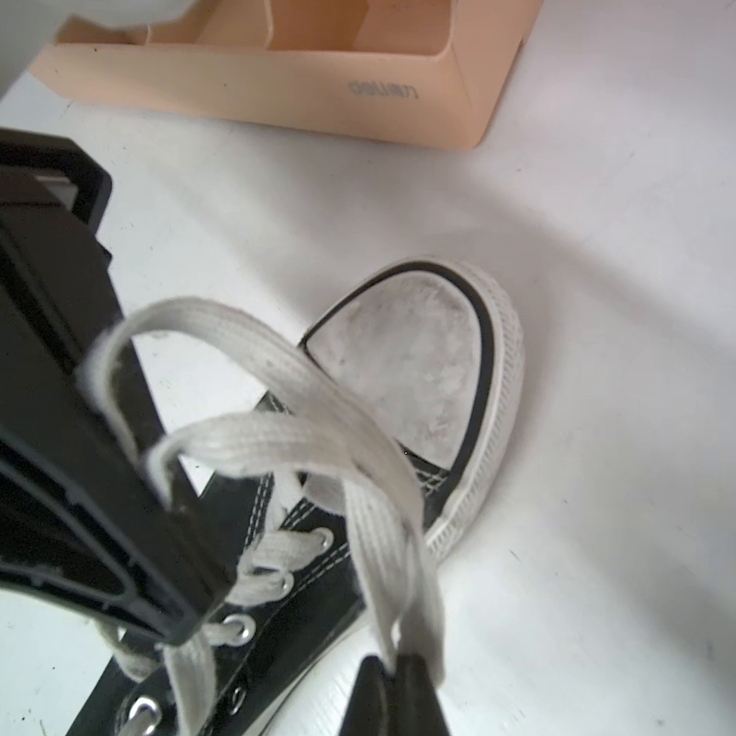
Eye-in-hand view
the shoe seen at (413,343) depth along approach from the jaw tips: 71mm
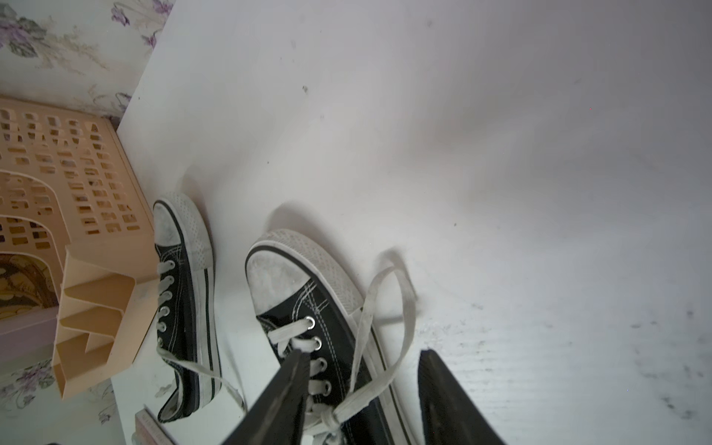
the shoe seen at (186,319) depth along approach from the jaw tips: 147mm
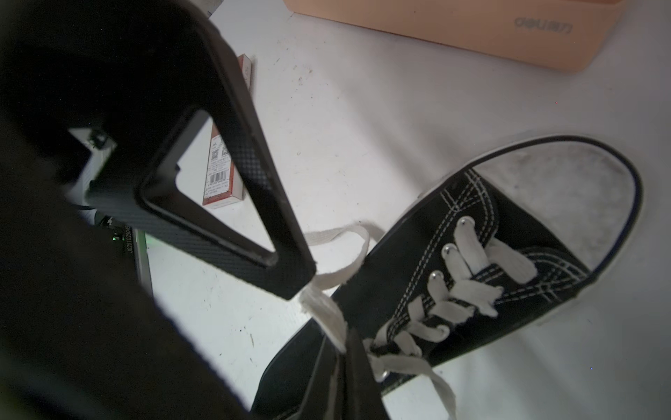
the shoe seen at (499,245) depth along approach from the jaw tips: 36mm
